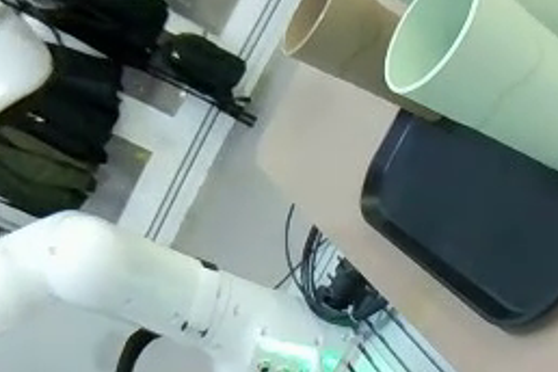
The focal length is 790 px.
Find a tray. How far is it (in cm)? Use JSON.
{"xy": [530, 232], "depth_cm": 55.6}
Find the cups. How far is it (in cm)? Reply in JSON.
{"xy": [517, 78], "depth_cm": 43.7}
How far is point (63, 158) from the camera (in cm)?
380.2
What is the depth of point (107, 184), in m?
4.267
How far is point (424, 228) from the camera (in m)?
0.676
